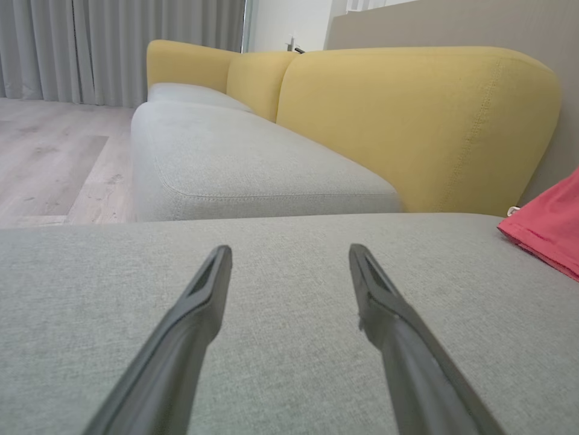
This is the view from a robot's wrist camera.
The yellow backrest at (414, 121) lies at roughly 72.5 cm from the camera.
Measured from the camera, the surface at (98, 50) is 269.1 cm away.
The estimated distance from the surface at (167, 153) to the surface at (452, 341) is 59.4 cm.
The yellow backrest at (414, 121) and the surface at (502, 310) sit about 59.8 cm from each other.
